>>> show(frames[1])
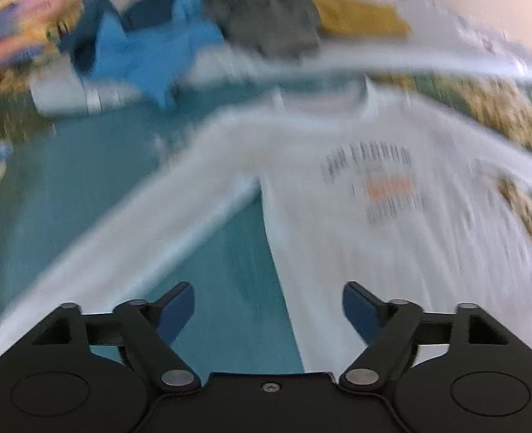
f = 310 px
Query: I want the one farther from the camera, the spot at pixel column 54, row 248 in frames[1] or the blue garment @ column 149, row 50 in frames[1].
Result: the blue garment @ column 149, row 50 in frames[1]
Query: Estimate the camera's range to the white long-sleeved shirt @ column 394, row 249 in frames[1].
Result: around 30 cm
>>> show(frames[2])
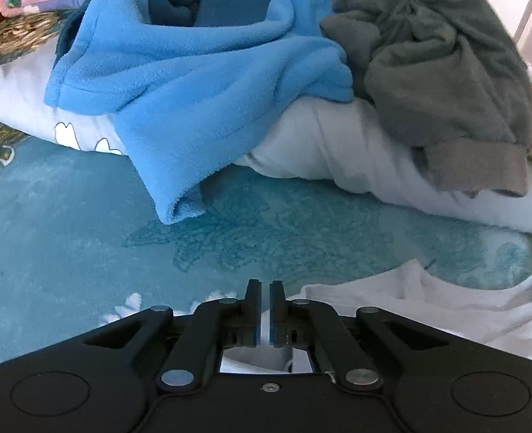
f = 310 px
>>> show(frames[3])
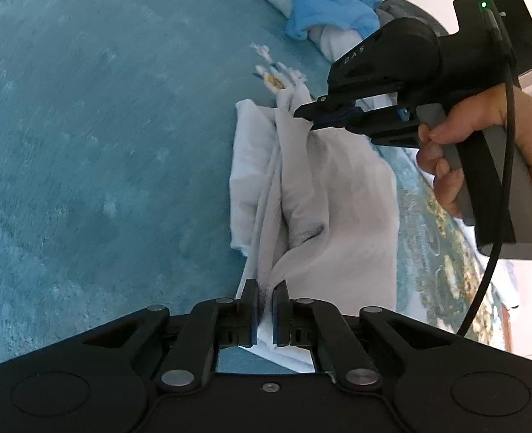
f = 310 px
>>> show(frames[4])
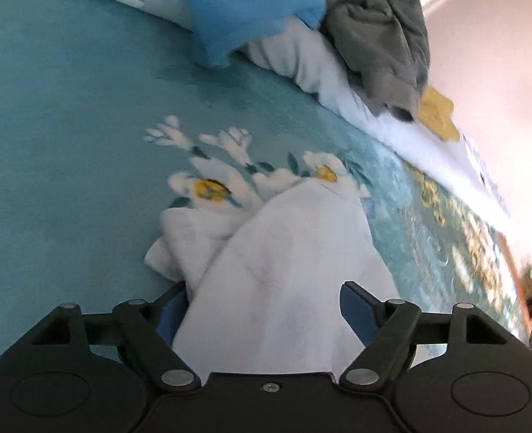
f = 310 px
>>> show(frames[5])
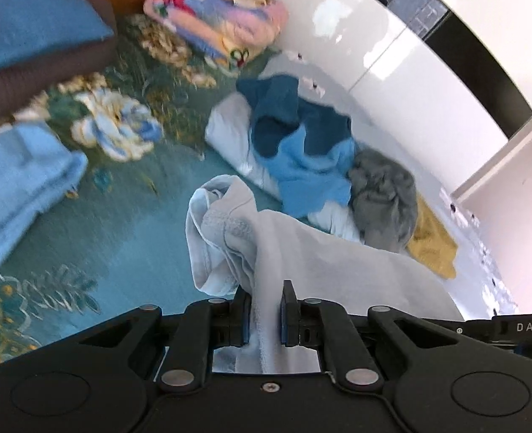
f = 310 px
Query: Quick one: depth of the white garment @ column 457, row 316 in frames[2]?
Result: around 19 cm
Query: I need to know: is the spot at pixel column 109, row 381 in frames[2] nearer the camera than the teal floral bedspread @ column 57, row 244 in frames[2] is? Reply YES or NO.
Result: YES
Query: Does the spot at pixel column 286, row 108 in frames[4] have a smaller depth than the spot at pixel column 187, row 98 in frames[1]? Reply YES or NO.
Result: YES
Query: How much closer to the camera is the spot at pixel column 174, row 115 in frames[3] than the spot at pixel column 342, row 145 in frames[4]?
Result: 14 cm
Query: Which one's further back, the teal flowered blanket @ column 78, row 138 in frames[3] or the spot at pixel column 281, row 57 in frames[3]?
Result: the spot at pixel column 281, row 57 in frames[3]
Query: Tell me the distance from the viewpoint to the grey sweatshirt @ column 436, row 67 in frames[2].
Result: around 21 cm
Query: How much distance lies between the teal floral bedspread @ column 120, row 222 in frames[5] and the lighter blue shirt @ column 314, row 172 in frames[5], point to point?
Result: around 40 cm
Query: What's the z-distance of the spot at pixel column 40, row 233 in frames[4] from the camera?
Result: around 12 cm
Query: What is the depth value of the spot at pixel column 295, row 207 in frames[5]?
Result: around 60 cm
